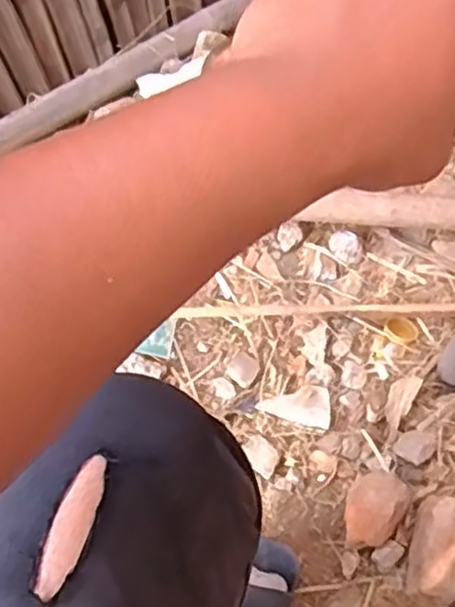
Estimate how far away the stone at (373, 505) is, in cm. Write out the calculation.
Edge pixels: (377, 471), (377, 547)
Real size ≈ 7.9 cm
Size in pixels = 547 − 471 = 76 px
Focal length ≈ 720 px
Depth = focal length × real size / size in pixels = 720 × 7.9 / 76 = 74.8 cm
